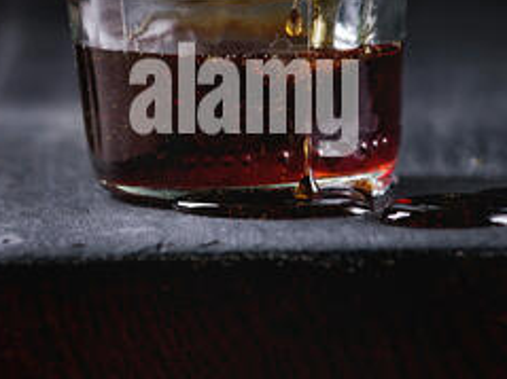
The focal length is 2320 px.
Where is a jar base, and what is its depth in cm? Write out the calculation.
Location: (266, 197)
Opposite edges: (105, 187), (385, 193)
Apparent size = sqrt((385 - 105)**2 + (193 - 187)**2) = 280 px
Actual size ~ 6.6 cm
Distance from the camera = focal length * actual size / apparent size = 2320 * 6.6 / 280 = 54.7 cm
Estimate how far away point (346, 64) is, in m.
0.54
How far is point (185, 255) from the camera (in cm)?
51.2
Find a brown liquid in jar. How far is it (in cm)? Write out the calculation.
Location: (234, 149)
Opposite edges: (85, 132), (399, 123)
Apparent size = sqrt((399 - 85)**2 + (132 - 123)**2) = 314 px
Actual size ~ 7.4 cm
Distance from the camera = focal length * actual size / apparent size = 2320 * 7.4 / 314 = 54.7 cm
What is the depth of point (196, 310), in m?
0.51
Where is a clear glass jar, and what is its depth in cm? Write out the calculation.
Location: (236, 56)
Opposite edges: (75, 34), (401, 81)
Apparent size = sqrt((401 - 75)**2 + (81 - 34)**2) = 329 px
Actual size ~ 7.7 cm
Distance from the camera = focal length * actual size / apparent size = 2320 * 7.7 / 329 = 54.3 cm
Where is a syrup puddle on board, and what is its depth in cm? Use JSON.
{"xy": [401, 208], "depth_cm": 54.8}
